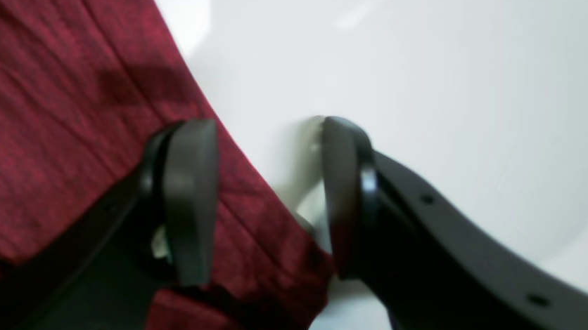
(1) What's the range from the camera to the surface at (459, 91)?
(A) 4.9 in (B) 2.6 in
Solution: A
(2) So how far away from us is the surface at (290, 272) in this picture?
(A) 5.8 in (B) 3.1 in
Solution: A
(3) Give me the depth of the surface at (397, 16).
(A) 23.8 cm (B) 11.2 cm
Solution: B
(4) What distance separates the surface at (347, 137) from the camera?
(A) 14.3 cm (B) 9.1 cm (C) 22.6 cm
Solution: B
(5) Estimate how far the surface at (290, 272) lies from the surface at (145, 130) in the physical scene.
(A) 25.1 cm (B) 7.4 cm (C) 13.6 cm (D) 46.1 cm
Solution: B
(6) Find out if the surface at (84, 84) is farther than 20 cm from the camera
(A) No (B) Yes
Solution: A
